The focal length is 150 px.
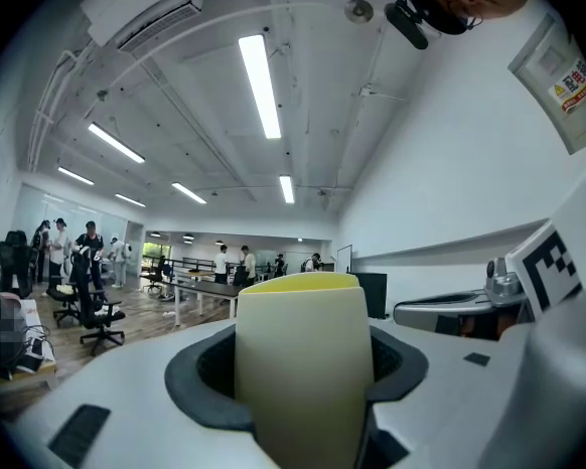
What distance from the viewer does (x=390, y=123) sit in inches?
62.34

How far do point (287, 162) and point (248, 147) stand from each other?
88.6 centimetres

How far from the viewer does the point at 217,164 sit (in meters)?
3.55

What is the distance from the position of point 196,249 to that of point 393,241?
5946 millimetres

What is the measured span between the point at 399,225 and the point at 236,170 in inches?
144.42

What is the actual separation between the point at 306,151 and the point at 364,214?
1584 millimetres

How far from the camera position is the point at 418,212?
3.796ft

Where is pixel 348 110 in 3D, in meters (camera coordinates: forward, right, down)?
(1.719, 0.754, -1.740)

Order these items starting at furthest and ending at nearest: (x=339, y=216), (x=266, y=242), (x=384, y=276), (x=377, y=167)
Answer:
(x=266, y=242)
(x=339, y=216)
(x=377, y=167)
(x=384, y=276)

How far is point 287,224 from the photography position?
4.95m

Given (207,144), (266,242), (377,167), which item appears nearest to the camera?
(377,167)

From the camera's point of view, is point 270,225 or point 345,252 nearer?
point 345,252

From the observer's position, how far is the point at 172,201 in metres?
5.18

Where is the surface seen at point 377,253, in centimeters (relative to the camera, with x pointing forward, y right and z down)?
(195.8, 118.1, 25.5)

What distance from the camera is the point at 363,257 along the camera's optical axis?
8.065ft

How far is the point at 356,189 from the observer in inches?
120.45

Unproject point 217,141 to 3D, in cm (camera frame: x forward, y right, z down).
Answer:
(258.8, -146.9, -183.2)

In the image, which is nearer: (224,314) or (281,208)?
(224,314)

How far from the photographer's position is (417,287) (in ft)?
3.98

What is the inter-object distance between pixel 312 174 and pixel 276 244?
3.14 meters

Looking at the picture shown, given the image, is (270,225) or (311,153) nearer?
(311,153)

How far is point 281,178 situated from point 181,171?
10.817 feet

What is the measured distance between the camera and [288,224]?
494.2cm
